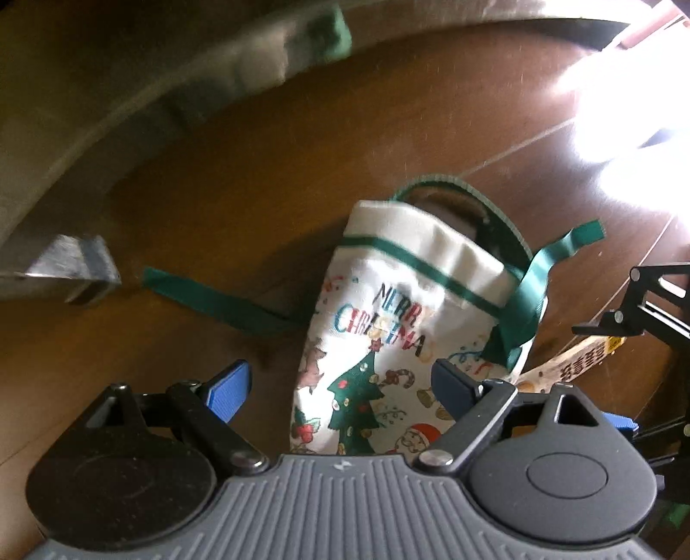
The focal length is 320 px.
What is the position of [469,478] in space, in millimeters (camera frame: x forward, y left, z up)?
(51, -25, -37)

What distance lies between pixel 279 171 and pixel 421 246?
0.097 meters

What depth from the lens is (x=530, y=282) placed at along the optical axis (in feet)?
0.554

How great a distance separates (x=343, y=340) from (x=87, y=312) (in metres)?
0.185

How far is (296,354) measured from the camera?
191 millimetres

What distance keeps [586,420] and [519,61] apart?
11.27 inches

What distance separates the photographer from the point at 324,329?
162 mm

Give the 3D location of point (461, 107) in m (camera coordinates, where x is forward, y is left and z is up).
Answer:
(0.194, -0.086, 0.129)

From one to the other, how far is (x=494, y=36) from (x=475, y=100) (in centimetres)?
9.2

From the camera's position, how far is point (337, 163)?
7.43 inches

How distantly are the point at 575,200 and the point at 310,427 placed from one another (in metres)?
0.258

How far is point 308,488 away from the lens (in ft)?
0.167

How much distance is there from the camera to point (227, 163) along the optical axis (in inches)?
7.28

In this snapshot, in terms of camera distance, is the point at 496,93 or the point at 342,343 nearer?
the point at 342,343

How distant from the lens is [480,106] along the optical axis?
19.6 cm

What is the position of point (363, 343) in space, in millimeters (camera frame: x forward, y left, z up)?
(170, -12, -30)

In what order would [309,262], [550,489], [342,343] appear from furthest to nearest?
[309,262], [342,343], [550,489]

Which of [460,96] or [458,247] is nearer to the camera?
[458,247]

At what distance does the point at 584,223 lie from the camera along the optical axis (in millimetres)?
197

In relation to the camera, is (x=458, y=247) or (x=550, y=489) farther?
(x=458, y=247)

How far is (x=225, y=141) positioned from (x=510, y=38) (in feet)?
0.876

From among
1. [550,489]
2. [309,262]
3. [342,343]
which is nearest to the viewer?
[550,489]

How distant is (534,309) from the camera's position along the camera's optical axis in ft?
0.541
